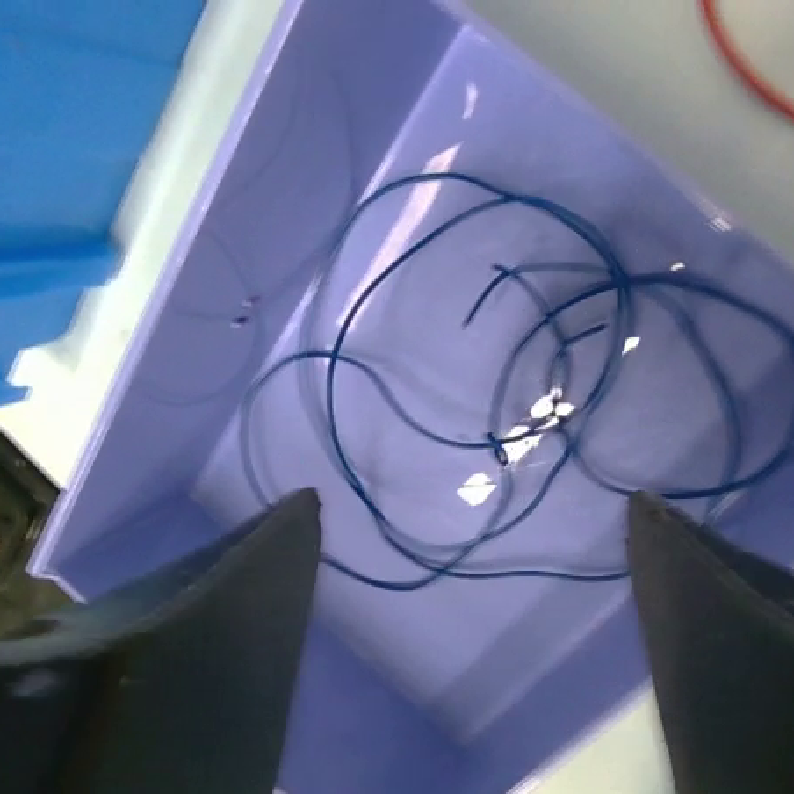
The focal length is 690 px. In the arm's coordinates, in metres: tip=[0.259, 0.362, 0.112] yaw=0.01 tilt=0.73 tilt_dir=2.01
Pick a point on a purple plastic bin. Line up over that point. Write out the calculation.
Purple plastic bin: at (443, 692)
Going straight down, the gripper lands at: (567, 418)
Error right in the image ≈ -0.050 m
Error up in the image ≈ -0.121 m
Image right, in the arm's axes = (cos(yaw), sin(yaw)) = (cos(0.01), sin(0.01)) = (1.000, 0.010)
Image up, in the arm's axes = (-sin(yaw), cos(yaw)) = (-0.010, 1.000)
Move = error right × image right + error up × image up = -0.050 × (1.000, 0.010) + (-0.121) × (-0.010, 1.000) = (-0.049, -0.121) m
Target = tip + move = (0.259, 0.362) + (-0.049, -0.121) = (0.210, 0.241) m
Distance to move = √((-0.049)² + (-0.121)²) = 0.131 m
Lined up before moving (within 0.02 m)? 0.131 ≥ 0.02, so no
